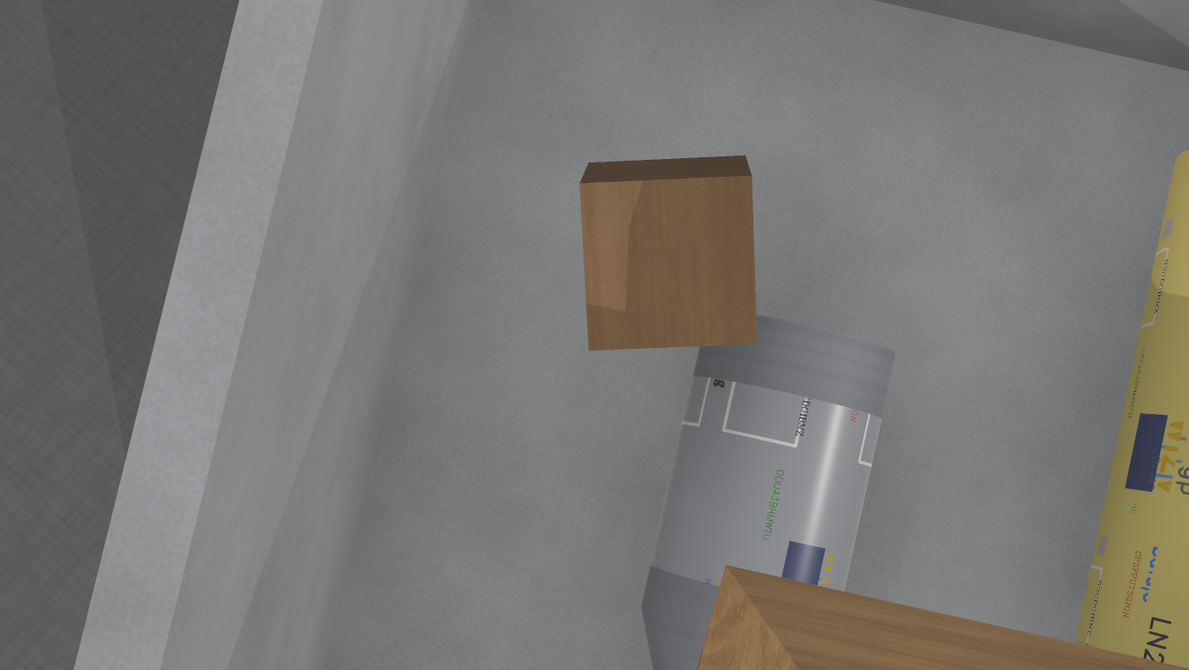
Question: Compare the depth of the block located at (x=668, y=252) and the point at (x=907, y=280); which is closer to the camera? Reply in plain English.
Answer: The block located at (x=668, y=252), by the look of it.

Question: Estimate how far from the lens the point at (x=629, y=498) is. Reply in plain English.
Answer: Roughly 39.6 centimeters.

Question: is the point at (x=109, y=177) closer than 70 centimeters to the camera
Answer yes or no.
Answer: yes

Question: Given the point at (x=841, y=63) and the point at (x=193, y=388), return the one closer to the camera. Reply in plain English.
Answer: Closer: the point at (x=193, y=388)

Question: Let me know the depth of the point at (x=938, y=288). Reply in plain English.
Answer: Estimated at 39.9 centimeters.

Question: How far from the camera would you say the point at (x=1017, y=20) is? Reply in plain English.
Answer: The depth is 39.4 centimeters.

